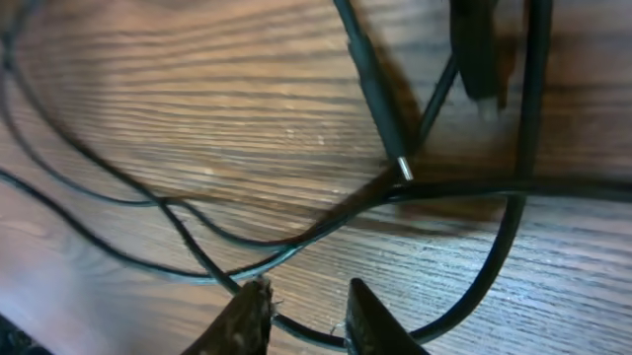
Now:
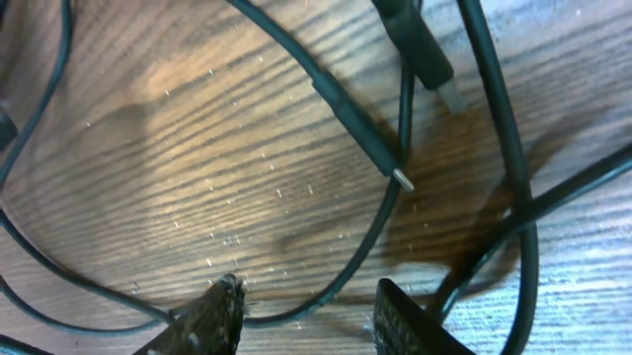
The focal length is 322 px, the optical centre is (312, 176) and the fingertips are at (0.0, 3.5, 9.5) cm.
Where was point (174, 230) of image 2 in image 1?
[180, 131]
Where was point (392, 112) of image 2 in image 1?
[424, 96]
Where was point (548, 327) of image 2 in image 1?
[483, 321]
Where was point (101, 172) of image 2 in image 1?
[117, 50]
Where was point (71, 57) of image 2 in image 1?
out of view
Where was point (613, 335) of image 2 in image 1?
[532, 344]
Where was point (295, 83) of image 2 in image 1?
[338, 30]
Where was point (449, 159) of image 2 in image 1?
[463, 160]
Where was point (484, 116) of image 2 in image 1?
[511, 136]
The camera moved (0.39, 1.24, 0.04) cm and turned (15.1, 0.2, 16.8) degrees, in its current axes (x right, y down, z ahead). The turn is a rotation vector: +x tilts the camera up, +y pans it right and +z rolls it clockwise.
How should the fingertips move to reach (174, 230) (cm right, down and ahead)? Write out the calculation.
Same point in image 1: (180, 131)
Lens distortion: small
Without the rotation = (180, 131) rotated by (-15.1, -0.2, -16.8) degrees = (182, 256)
Disparity in y = 256 - 230 = 26 px
Pixels from centre = 256 - 176 = 80 px
Depth = (focal length * move down - pixels from centre * move ahead) / disparity = (322 * 1.24 - 80 * 0.04) / 26 = (399.28 - 3.2) / 26 = 396.08 / 26 = 15.2 cm
Right of the camera = (x - centre x) * depth / focal length = (174 - 312) * 15.2 / 322 = -6.5 cm
Down from the camera = (y - centre y) * depth / focal length = (230 - 176) * 15.2 / 322 = 2.5 cm
From the fingertips = (right, down, depth) - fingertips = (-6.5, 2.5, 15.2) - (0.0, 3.5, 9.5) = (-6.5, -1.0, 5.7) cm
Would the fingertips close on that exact spot? no
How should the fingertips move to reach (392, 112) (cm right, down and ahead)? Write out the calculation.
Same point in image 1: (424, 96)
Lens distortion: small
Without the rotation = (424, 96) rotated by (-15.1, -0.2, -16.8) degrees = (404, 154)
Disparity in y = 154 - 112 = 42 px
Pixels from centre = 154 - 176 = -22 px
Depth = (focal length * move down - pixels from centre * move ahead) / disparity = (322 * 1.24 - (-22) * 0.04) / 42 = (399.28 - (-0.88)) / 42 = 400.16 / 42 = 9.5 cm
Right of the camera = (x - centre x) * depth / focal length = (392 - 312) * 9.5 / 322 = 2.4 cm
Down from the camera = (y - centre y) * depth / focal length = (112 - 176) * 9.5 / 322 = -1.9 cm
From the fingertips = (right, down, depth) - fingertips = (2.4, -1.9, 9.5) - (0.0, 3.5, 9.5) = (2.4, -5.4, 0.0) cm
Would the fingertips close on that exact spot? no
